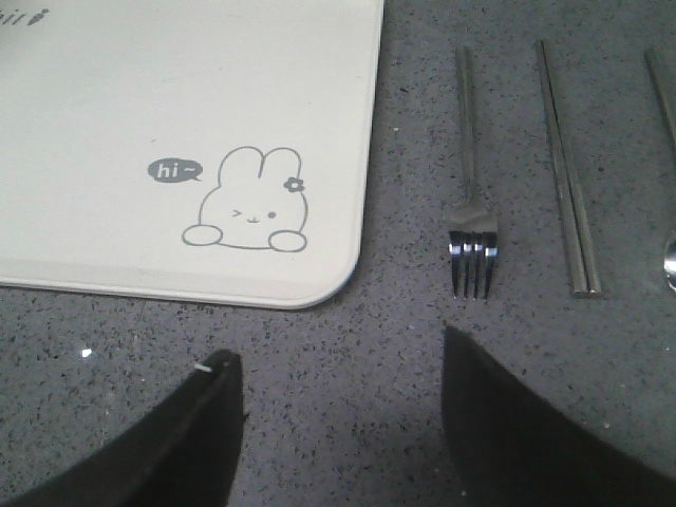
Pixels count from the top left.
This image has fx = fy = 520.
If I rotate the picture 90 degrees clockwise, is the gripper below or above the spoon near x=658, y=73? Above
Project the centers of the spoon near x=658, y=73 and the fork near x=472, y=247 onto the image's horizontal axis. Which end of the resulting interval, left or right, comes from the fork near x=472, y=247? Left
